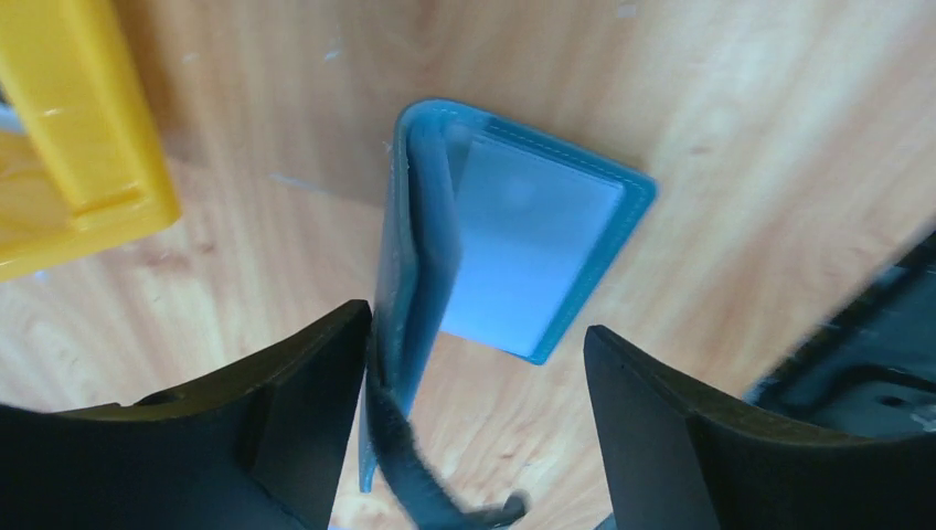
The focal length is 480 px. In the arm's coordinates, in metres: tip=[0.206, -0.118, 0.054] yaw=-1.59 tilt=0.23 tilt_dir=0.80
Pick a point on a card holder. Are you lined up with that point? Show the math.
Card holder: pixel (514, 209)
Spot straight below the gripper: (495, 244)
Error right in the picture ~ 0.007 m
Error up in the picture ~ 0.017 m
Picture right, in the arm's axes = (cos(yaw), sin(yaw)) = (cos(-1.59), sin(-1.59)) = (-0.019, -1.000)
Picture up, in the arm's axes = (-sin(yaw), cos(yaw)) = (1.000, -0.019)
Move = error right * picture right + error up * picture up = 0.007 * (-0.019, -1.000) + 0.017 * (1.000, -0.019) = (0.017, -0.007) m
Goal = tip + move = (0.206, -0.118) + (0.017, -0.007) = (0.223, -0.125) m
Length of the move = sqrt(0.017**2 + (-0.007)**2) = 0.018 m
Lined up (within 0.02 m)? 0.018 < 0.02, so yes
